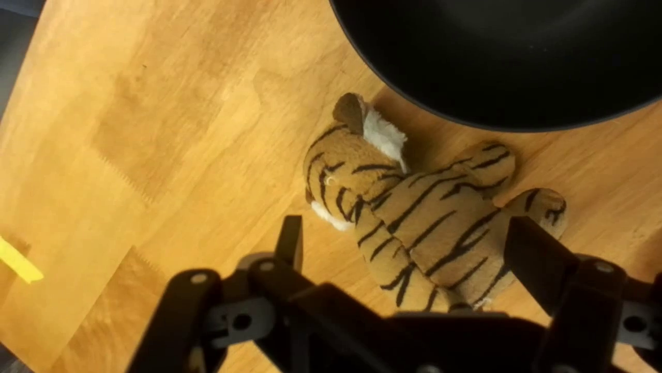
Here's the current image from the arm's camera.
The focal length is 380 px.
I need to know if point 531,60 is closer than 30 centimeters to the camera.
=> yes
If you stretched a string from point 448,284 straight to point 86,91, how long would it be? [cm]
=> 28.8 centimeters
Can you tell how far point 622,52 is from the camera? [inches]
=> 6.5 inches
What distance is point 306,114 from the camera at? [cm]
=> 24.4 centimeters
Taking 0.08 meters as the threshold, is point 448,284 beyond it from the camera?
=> yes
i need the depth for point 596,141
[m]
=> 0.206 meters
